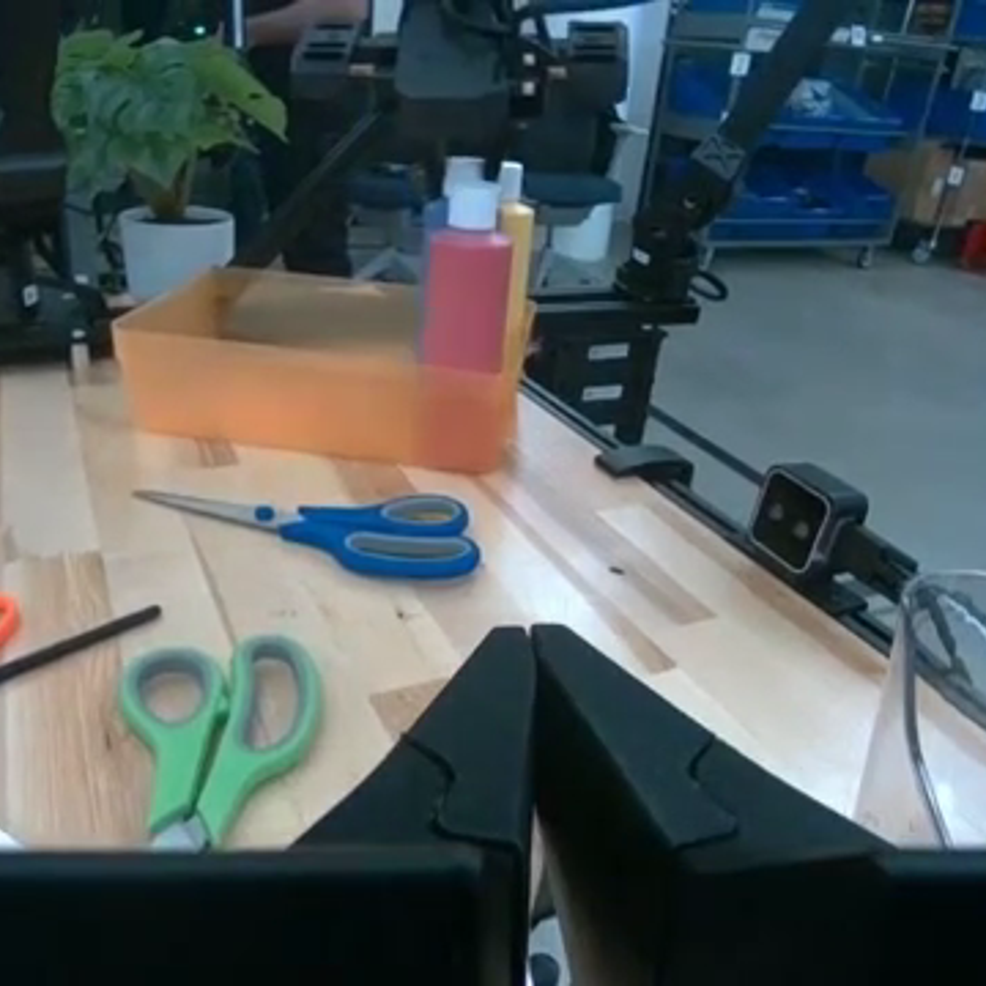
| Cam view up-or-down from the gripper's centerline for the red bottle | up |
| TCP to the red bottle along tool axis | 41.2 cm |
| the red bottle side-to-side offset from the jaws | 0.7 cm left |
